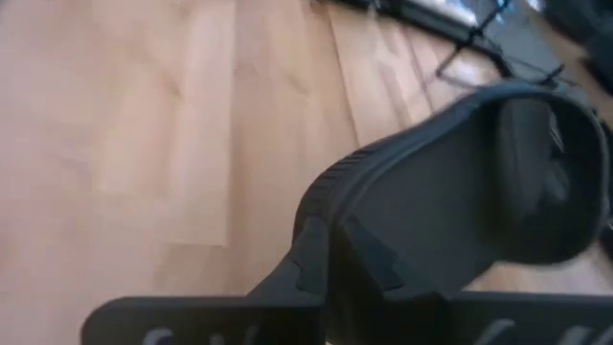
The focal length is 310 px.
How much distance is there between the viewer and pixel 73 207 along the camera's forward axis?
198 mm

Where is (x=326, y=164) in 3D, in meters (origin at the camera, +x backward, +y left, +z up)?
(-0.308, -0.022, 0.009)

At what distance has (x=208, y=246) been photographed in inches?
8.66

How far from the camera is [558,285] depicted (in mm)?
359

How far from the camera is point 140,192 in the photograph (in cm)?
22.0

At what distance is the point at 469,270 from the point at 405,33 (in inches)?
19.22

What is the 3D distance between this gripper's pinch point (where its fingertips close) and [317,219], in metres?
0.010

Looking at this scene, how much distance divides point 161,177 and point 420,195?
7.19 inches

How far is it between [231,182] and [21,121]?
148 millimetres

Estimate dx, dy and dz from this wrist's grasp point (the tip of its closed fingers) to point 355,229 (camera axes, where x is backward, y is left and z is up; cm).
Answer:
(1.6, -0.5, 0.2)

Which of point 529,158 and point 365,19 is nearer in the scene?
point 529,158

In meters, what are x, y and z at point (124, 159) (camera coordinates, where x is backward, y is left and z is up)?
(-0.227, 0.133, 0.011)

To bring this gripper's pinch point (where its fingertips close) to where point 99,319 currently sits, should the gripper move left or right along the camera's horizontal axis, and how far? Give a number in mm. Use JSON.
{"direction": "left", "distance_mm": 34}

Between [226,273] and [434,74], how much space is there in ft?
1.518

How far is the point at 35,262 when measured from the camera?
0.577ft

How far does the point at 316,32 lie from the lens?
1.399ft

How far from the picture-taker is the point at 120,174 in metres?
0.221

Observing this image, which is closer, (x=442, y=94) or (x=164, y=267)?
(x=164, y=267)

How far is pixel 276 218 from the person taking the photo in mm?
254

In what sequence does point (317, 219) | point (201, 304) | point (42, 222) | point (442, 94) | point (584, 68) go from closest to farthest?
1. point (201, 304)
2. point (317, 219)
3. point (42, 222)
4. point (584, 68)
5. point (442, 94)

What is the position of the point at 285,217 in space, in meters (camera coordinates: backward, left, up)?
(-0.258, 0.015, -0.036)

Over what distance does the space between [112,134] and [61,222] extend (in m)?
0.074

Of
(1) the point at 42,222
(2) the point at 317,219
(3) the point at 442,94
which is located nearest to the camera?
(2) the point at 317,219

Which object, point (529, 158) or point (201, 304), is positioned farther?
point (529, 158)

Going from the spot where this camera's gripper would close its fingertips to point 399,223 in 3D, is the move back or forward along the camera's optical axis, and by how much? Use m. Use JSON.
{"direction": "forward", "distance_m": 0.042}

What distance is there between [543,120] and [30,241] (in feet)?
1.037

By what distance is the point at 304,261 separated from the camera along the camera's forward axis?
71 millimetres
